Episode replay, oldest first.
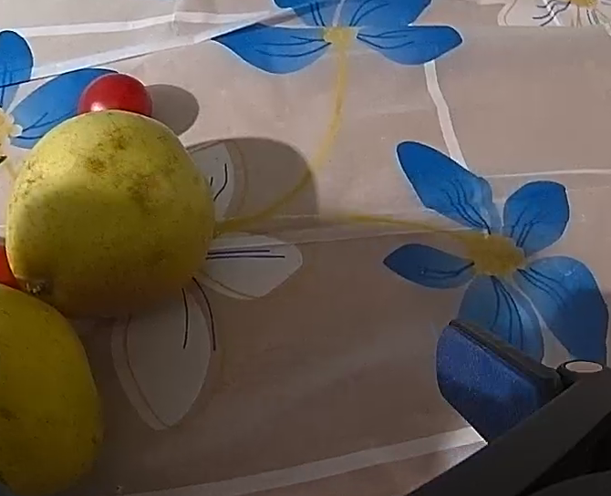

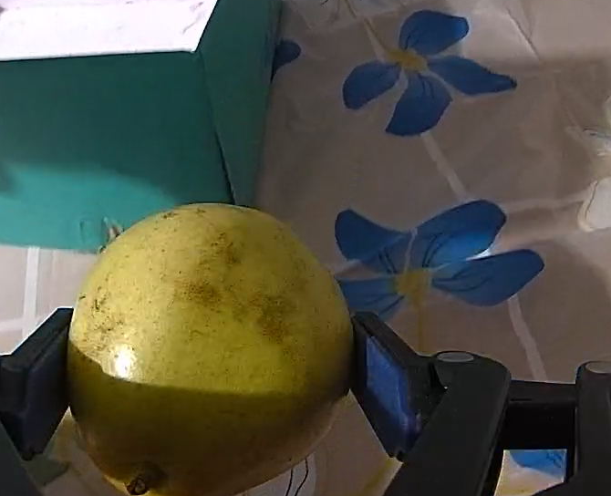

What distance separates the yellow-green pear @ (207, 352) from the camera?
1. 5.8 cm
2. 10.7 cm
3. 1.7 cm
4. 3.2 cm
2

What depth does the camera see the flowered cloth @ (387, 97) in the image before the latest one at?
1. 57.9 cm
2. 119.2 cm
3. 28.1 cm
3

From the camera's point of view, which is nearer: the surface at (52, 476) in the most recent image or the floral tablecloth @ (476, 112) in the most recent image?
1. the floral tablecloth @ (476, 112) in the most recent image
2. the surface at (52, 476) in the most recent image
2

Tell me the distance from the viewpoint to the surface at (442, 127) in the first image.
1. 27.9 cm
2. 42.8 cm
1

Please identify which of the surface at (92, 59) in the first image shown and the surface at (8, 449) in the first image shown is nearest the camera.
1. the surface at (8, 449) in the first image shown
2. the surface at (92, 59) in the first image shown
1

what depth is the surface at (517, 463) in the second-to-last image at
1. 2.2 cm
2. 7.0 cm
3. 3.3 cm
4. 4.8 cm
2

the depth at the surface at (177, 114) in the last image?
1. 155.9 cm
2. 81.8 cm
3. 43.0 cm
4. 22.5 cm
4

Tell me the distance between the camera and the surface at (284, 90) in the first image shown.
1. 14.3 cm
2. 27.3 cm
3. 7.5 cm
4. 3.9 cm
2

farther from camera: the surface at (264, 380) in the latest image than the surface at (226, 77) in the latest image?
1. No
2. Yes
1

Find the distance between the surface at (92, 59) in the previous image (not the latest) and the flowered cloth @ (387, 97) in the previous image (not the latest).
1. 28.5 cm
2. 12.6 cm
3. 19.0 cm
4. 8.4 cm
2

